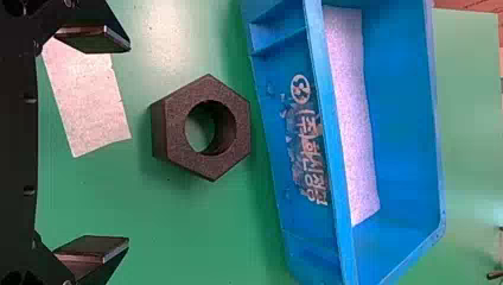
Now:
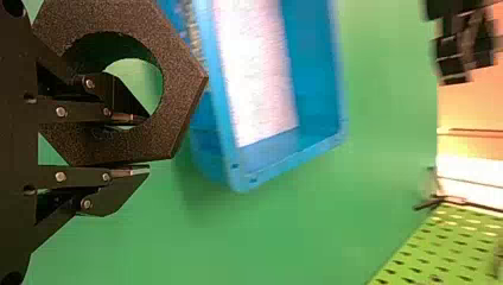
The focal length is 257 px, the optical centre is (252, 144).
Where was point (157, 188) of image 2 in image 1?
out of view
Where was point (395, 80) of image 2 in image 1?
[461, 140]
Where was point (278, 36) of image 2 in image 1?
[362, 120]
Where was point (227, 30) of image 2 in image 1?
hidden
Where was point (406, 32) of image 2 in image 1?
[469, 90]
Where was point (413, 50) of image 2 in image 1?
[476, 106]
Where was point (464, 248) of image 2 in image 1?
out of view
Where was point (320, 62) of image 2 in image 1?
[414, 151]
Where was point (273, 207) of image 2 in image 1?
out of view
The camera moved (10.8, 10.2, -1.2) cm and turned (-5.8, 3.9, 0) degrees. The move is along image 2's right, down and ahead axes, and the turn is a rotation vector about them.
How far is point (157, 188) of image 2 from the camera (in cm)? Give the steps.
Same point in image 1: out of view, so can't triangulate
Depth: about 34.7 cm
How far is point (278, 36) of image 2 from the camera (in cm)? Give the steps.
Same point in image 1: (362, 120)
Lens distortion: small
Without the rotation = (362, 120) rotated by (5.8, -3.9, 0) degrees = (343, 94)
Parallax in x = 343 - 278 = 65 px
Pixels from centre = 343 - 252 = 91 px
Depth = (focal length * move right - pixels from centre * move ahead) / parallax = (257 * 10.8 - 91 * (-1.2)) / 65 = (2775.6 - (-109.2)) / 65 = 2884.8 / 65 = 44.4 cm
